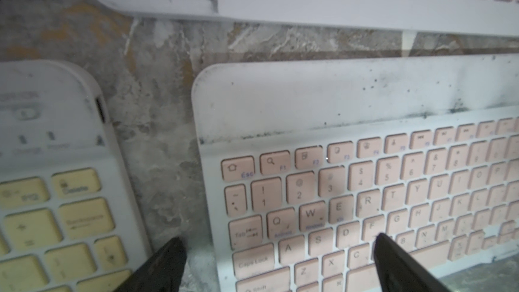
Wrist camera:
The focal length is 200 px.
How far apart are the jaw tips and the yellow keypad located at 69,261? -> 8.5 cm
